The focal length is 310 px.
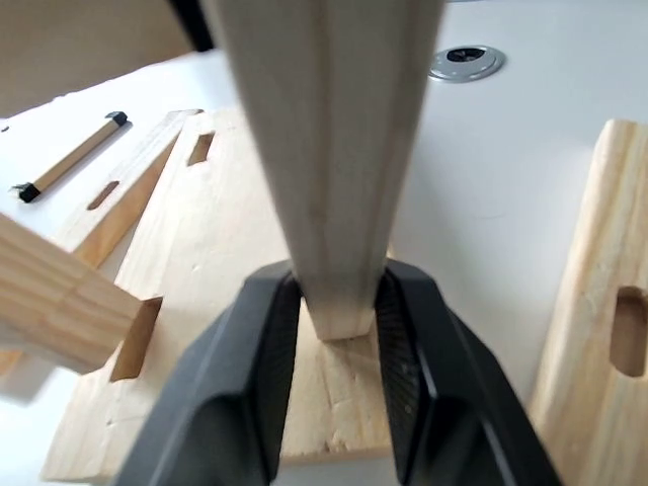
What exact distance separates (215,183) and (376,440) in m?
0.165

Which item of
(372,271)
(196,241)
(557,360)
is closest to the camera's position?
(372,271)

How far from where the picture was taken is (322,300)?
0.085 metres

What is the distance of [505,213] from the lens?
152mm

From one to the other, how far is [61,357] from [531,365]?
0.169 meters

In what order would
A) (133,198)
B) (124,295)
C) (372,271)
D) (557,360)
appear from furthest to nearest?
1. (133,198)
2. (124,295)
3. (557,360)
4. (372,271)

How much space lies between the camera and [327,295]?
82mm

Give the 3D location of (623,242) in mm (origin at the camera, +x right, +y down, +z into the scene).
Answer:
(105, -5, 109)

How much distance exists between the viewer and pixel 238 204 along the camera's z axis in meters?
0.174

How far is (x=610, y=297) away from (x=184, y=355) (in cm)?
12.7

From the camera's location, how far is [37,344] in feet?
0.340

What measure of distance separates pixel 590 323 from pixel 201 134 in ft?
0.824

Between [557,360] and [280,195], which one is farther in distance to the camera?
[557,360]

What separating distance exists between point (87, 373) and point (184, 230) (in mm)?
81

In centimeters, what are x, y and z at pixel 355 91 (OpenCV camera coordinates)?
(0.4, -2.3, 4.2)

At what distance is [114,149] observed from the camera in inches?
12.04

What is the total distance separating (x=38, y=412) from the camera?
0.145m

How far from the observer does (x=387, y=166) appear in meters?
0.052

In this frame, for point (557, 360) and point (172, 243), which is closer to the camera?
point (557, 360)

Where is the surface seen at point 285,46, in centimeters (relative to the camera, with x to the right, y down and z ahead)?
(-0.5, -2.5, 3.7)

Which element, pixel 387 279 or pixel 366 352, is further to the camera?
pixel 366 352

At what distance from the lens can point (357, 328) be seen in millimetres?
105
